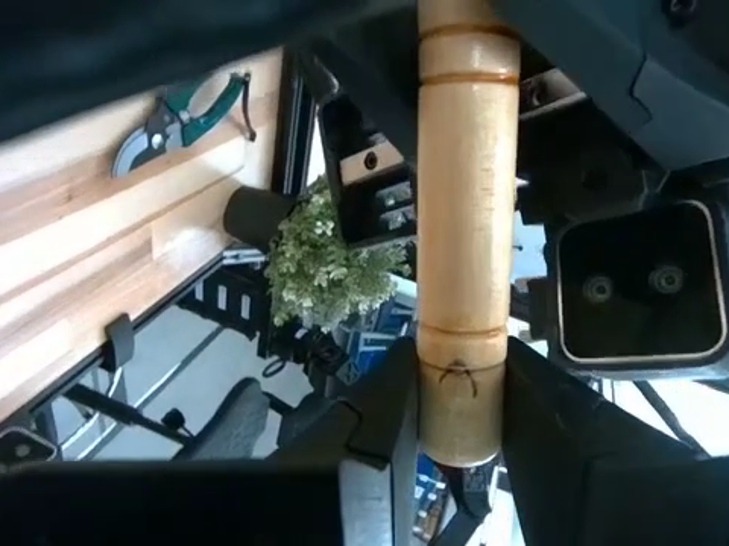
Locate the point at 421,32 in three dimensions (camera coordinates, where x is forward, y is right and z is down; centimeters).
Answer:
(8.4, 1.0, -4.2)

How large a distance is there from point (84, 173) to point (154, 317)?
229 mm

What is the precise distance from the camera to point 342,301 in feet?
1.918

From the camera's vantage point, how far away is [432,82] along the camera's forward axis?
3.24 inches

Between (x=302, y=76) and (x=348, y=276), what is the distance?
0.946ft

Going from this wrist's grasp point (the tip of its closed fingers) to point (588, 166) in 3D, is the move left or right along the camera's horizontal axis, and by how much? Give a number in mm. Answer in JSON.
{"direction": "right", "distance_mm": 34}

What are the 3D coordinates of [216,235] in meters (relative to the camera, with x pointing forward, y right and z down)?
(0.686, -0.197, -0.050)

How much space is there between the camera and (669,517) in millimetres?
40

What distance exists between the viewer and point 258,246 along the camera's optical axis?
0.689 meters

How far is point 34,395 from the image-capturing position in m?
0.468

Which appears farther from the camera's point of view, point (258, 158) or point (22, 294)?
point (258, 158)

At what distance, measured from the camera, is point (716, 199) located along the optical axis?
115 mm

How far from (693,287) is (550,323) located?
37 millimetres

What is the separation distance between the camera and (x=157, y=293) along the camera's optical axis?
60.0cm

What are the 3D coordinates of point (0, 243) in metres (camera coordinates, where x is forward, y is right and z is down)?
(0.379, -0.260, -0.021)

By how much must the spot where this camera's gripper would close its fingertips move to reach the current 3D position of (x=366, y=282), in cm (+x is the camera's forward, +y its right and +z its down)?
(47.8, -1.7, -0.8)

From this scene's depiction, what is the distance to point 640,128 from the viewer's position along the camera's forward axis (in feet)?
0.291

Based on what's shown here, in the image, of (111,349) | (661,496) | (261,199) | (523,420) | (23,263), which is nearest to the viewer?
(661,496)

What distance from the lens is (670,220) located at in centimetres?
12.0

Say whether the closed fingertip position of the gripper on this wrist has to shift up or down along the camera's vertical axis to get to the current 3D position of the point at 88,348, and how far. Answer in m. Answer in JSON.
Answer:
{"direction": "down", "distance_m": 0.056}

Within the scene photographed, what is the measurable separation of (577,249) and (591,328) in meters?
0.022

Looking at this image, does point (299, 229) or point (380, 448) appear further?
point (299, 229)

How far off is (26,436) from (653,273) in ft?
1.757

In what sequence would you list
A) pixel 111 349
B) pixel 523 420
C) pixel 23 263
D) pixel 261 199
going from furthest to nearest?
pixel 261 199, pixel 111 349, pixel 23 263, pixel 523 420

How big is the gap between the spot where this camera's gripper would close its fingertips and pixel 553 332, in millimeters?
40

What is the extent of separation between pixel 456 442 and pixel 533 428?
0.021 meters

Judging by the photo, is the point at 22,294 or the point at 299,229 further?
the point at 299,229
